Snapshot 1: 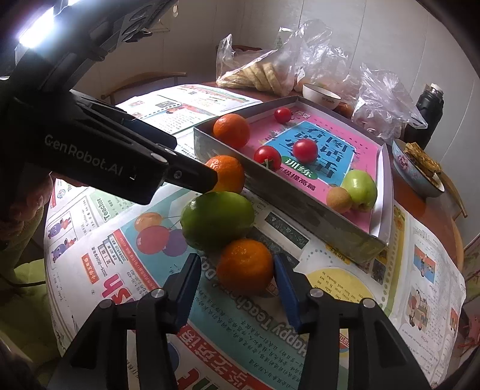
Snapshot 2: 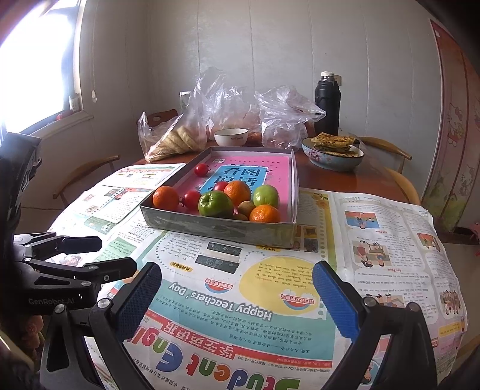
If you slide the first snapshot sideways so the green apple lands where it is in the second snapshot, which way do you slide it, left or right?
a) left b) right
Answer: a
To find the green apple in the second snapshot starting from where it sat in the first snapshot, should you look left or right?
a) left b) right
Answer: a
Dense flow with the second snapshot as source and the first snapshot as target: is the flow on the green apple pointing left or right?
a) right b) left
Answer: a
